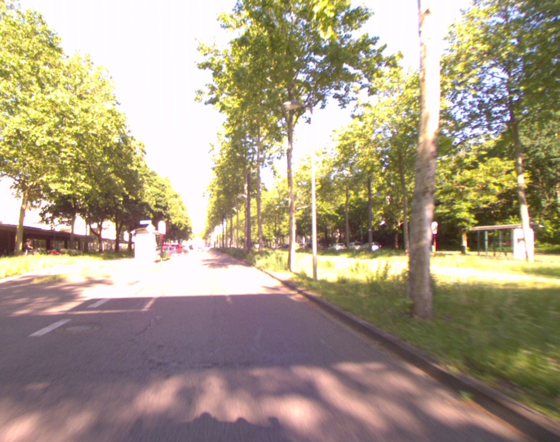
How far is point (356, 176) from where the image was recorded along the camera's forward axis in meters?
42.9

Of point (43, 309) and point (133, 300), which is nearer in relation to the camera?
point (43, 309)

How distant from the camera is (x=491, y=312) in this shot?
7.66m

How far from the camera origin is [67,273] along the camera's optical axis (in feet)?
65.6

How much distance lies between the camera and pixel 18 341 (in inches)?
246

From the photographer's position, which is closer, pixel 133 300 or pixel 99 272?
pixel 133 300

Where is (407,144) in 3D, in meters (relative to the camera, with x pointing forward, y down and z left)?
(31.42, -5.50, -8.83)

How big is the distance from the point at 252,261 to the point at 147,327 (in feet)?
60.5

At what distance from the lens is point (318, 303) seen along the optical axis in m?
9.67

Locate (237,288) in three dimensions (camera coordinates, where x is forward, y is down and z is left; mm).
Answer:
(13791, 2388, 1615)

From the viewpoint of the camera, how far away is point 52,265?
22807 millimetres

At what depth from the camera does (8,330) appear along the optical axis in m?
7.05

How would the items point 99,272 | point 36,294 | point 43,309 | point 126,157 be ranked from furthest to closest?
point 126,157 → point 99,272 → point 36,294 → point 43,309

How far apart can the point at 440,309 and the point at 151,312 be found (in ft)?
20.2

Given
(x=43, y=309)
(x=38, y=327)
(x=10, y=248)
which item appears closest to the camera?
(x=38, y=327)

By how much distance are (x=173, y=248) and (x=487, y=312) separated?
4107 cm

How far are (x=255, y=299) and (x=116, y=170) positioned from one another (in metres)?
26.4

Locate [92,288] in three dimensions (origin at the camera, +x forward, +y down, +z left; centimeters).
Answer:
(1376, 252, 705)

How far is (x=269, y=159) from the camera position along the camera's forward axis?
46.6 metres

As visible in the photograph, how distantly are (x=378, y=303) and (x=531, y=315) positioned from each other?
127 inches

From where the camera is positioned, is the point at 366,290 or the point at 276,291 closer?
the point at 366,290

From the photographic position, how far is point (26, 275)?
18.8 m

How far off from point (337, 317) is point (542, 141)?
123 ft
